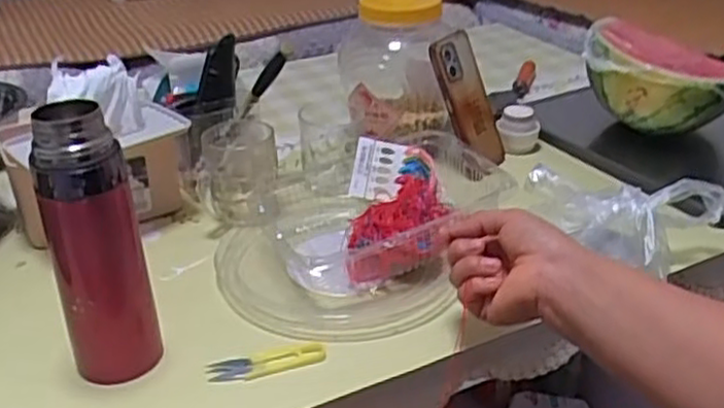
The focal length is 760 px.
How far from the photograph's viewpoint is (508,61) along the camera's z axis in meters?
1.308

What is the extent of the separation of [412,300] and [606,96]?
0.439 m

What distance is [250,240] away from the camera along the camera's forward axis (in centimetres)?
78.9

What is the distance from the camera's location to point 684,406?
48.3cm

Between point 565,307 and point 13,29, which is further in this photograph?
point 13,29

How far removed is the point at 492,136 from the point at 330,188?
22.2 centimetres

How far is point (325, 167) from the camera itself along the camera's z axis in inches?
35.02

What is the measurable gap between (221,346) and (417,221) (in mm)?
217

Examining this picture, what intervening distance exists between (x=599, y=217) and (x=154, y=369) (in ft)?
1.372

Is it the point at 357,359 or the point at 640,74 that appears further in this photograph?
the point at 640,74

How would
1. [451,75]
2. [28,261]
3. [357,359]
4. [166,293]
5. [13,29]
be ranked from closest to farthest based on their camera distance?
[357,359], [166,293], [28,261], [451,75], [13,29]

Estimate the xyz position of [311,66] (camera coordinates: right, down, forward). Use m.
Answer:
(-0.085, -0.232, 1.281)

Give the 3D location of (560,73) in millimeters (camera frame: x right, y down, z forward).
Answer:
(323, -212, 1231)

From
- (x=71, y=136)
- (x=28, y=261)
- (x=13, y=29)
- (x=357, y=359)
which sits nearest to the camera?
(x=71, y=136)

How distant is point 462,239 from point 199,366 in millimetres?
233

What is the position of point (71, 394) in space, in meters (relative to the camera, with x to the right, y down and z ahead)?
(-0.228, 0.149, 0.595)

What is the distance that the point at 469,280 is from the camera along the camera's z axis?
22.72 inches

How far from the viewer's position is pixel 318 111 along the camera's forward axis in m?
1.043

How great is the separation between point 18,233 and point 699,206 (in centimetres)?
69.0

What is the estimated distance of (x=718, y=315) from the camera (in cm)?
49.4

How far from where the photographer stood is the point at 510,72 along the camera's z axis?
1269 millimetres

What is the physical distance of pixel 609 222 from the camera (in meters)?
0.706

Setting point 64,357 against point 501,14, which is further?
point 501,14
